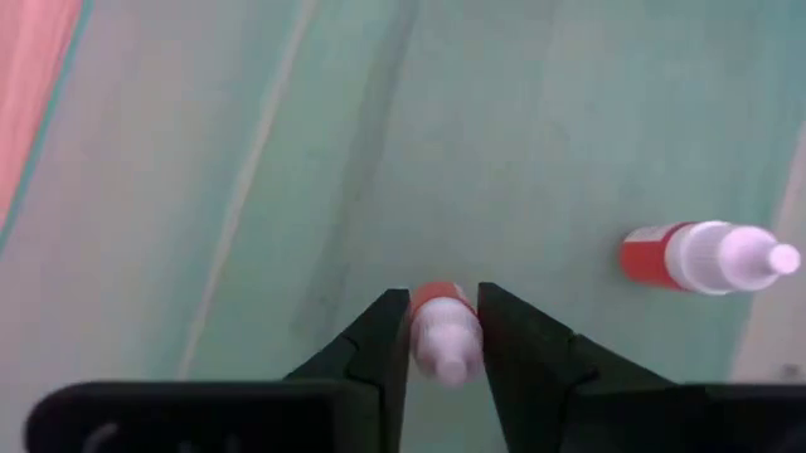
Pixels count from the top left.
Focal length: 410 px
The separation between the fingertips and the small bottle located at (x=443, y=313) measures 0.7 in.
